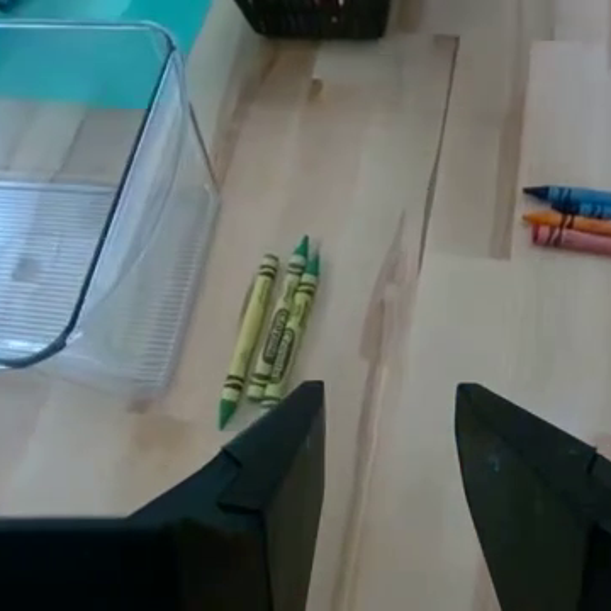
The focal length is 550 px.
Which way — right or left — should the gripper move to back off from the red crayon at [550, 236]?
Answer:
left
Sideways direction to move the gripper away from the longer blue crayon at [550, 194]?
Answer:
left
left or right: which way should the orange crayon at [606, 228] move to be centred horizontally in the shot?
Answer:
left
